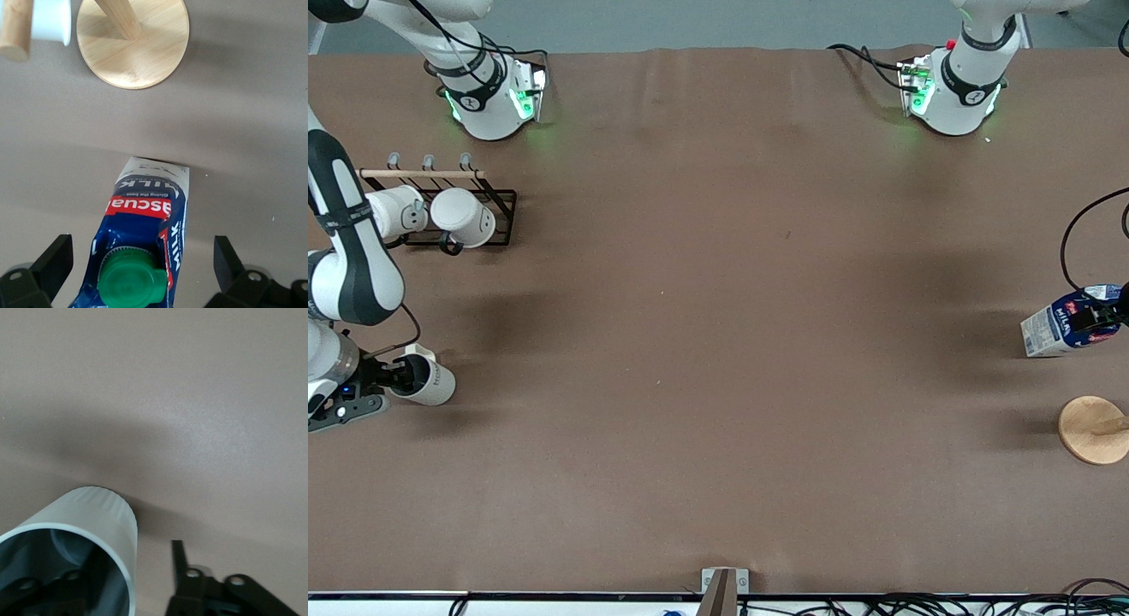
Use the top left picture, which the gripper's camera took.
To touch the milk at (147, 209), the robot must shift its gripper 0.4 centimeters right, 3.3 centimeters up and 1.5 centimeters back.
